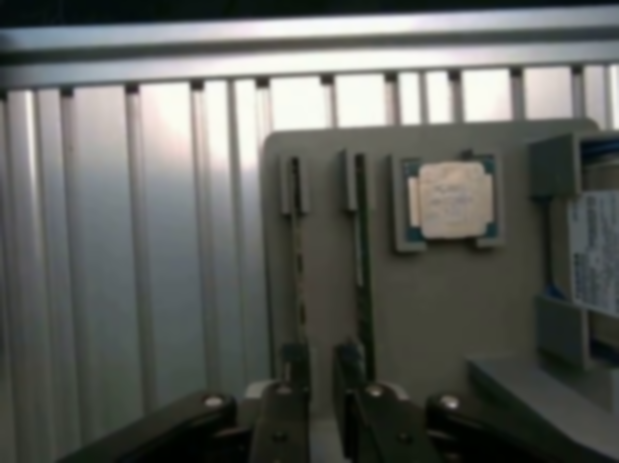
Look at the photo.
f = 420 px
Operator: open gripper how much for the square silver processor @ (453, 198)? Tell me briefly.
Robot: Probably around 0.043 m.
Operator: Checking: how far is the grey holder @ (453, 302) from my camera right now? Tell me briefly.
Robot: Estimated at 0.254 m.
